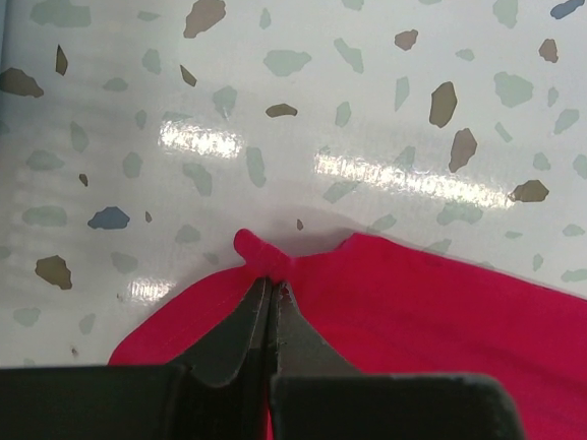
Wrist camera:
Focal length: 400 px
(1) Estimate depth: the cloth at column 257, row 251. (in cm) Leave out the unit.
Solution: 18.8
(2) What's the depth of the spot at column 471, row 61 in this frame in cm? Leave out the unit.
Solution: 18.1
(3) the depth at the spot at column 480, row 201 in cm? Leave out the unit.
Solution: 19.1
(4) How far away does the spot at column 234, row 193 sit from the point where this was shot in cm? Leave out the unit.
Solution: 18.8
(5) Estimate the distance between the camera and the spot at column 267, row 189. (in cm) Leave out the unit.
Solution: 18.8
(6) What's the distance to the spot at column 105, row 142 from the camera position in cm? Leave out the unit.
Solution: 18.4
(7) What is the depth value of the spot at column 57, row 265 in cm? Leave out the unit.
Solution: 19.2
